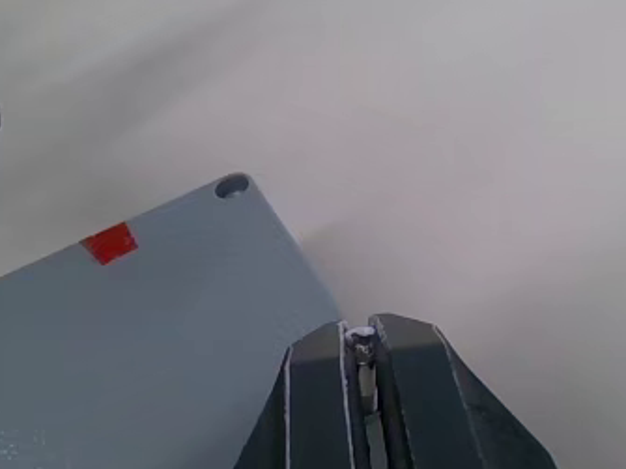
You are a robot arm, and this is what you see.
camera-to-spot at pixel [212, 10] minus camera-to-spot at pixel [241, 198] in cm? The gap is 17.1cm.
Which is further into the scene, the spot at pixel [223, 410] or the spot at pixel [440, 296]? Probably the spot at pixel [440, 296].
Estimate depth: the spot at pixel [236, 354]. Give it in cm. That's 11.8cm.
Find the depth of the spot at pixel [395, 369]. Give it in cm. The depth is 8.1cm.
